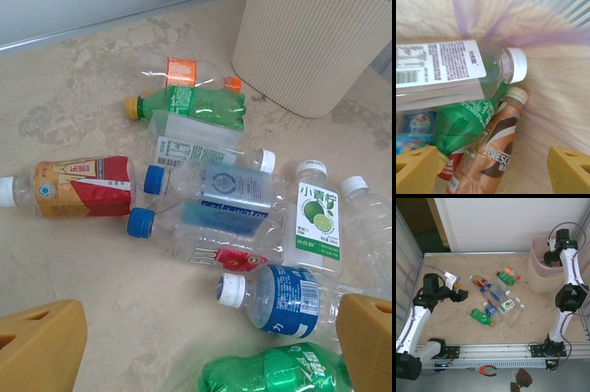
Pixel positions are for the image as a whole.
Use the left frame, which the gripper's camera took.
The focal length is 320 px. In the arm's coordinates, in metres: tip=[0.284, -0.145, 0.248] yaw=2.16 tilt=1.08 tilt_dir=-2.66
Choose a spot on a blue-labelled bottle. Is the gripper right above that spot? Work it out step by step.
Blue-labelled bottle: pixel (278, 299)
Where the gripper would land: (153, 380)
Error right in the image: about 0.102 m
Error up in the image: about 0.062 m
Image right, in the arm's axes = (cos(yaw), sin(yaw)) = (cos(2.16), sin(2.16)) = (-0.556, 0.831)
Image up, in the arm's axes = (-sin(yaw), cos(yaw)) = (-0.831, -0.556)
Move = error right * image right + error up * image up = 0.102 * (-0.556, 0.831) + 0.062 * (-0.831, -0.556) = (-0.108, 0.050) m
Target = tip + move = (0.284, -0.145) + (-0.108, 0.050) = (0.176, -0.095) m
Length of the move = sqrt((-0.108)^2 + 0.050^2) = 0.119 m
Lined up (within 0.02 m)? 0.119 >= 0.02, so no
